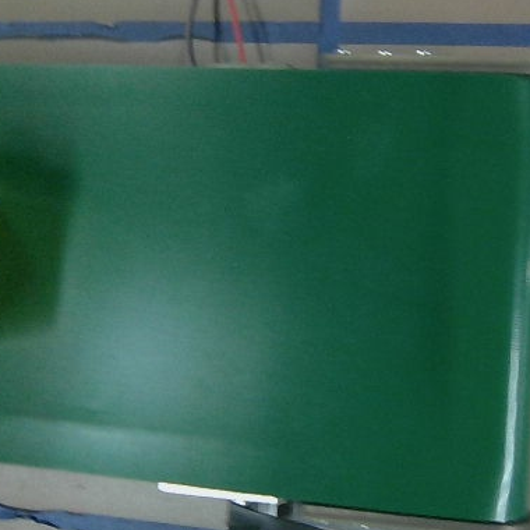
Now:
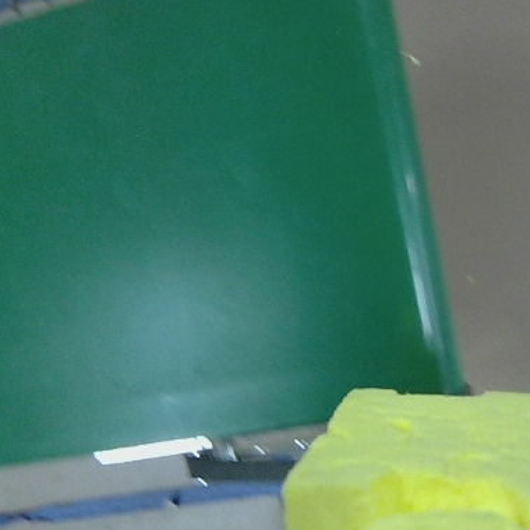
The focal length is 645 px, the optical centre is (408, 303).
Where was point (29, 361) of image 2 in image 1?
[133, 381]
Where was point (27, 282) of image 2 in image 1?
[156, 308]
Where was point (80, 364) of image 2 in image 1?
[181, 397]
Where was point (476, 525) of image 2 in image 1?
out of view
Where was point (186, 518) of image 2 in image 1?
out of view
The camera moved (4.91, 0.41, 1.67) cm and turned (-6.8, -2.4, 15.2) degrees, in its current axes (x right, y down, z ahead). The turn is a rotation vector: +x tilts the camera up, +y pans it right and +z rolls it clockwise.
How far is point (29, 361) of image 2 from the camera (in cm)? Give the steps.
Same point in image 1: (133, 381)
Lens distortion: small
Without the rotation = (133, 381) rotated by (6.8, 2.4, -15.2) degrees = (187, 368)
Parallax in x = 187 - 29 = 158 px
Pixels from centre = 187 - 408 = -221 px
Depth = (focal length × move right - pixels from centre × move ahead) / parallax = (645 × 4.91 - (-221) × 1.67) / 158 = (3166.95 - (-369.07)) / 158 = 3536.02 / 158 = 22.4 cm
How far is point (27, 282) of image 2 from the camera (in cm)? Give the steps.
Same point in image 1: (156, 308)
Lens distortion: small
Without the rotation = (156, 308) rotated by (6.8, 2.4, -15.2) degrees = (186, 294)
Parallax in x = 186 - 27 = 159 px
Pixels from centre = 186 - 408 = -222 px
Depth = (focal length × move right - pixels from centre × move ahead) / parallax = (645 × 4.91 - (-222) × 1.67) / 159 = (3166.95 - (-370.74)) / 159 = 3537.69 / 159 = 22.2 cm
